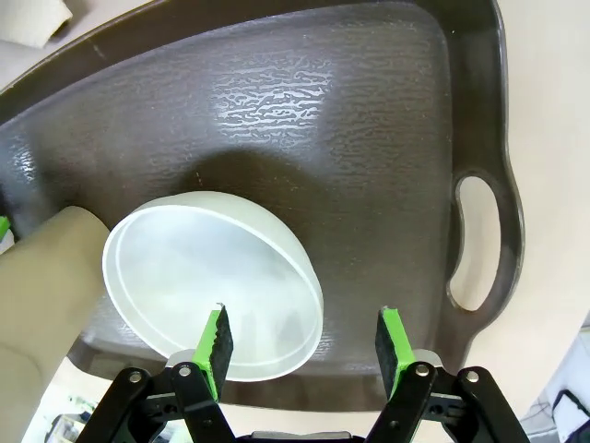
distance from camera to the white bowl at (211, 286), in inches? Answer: 7.3 inches.
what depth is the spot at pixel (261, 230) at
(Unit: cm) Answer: 12.3 centimeters.
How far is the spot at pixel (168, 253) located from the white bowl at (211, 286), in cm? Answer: 3.1 centimeters.
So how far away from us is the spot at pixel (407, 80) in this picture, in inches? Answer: 5.3 inches.
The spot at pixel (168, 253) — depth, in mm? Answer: 178 millimeters.
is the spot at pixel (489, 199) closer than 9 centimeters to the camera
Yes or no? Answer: No.
